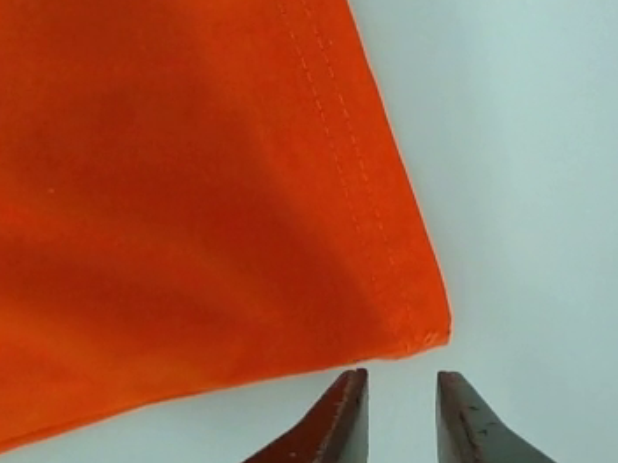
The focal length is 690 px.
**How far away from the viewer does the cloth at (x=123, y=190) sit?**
0.181 metres

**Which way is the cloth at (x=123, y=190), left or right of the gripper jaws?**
left

